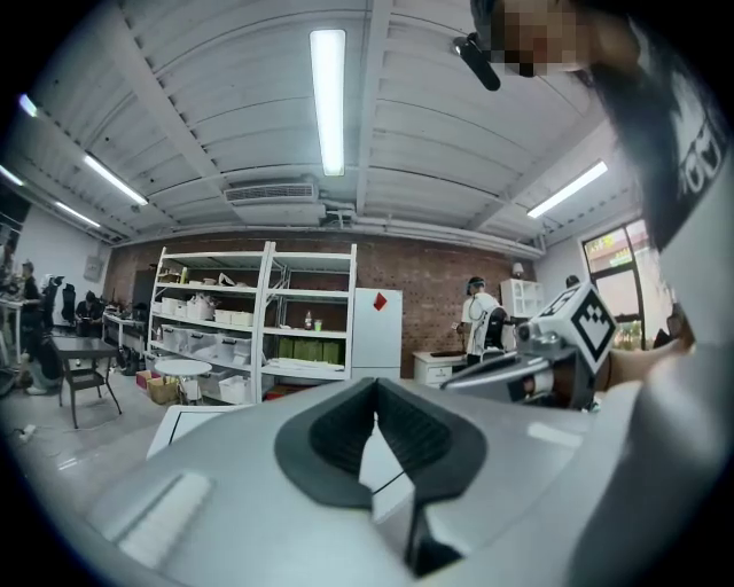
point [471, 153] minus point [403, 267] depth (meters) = -1.24
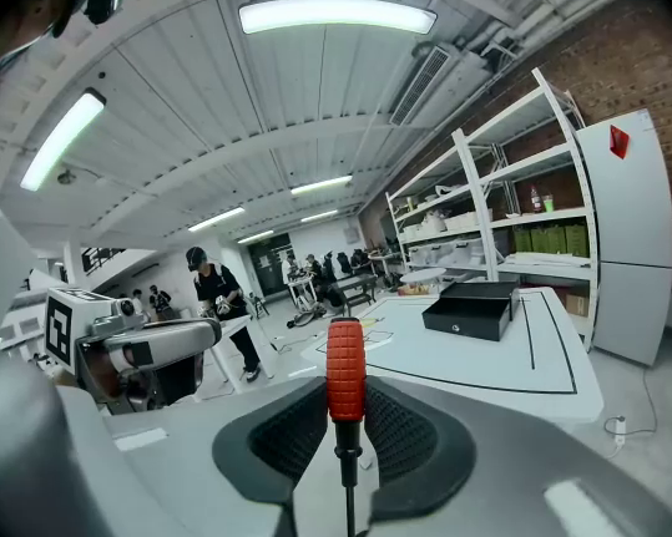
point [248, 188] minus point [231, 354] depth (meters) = 0.76
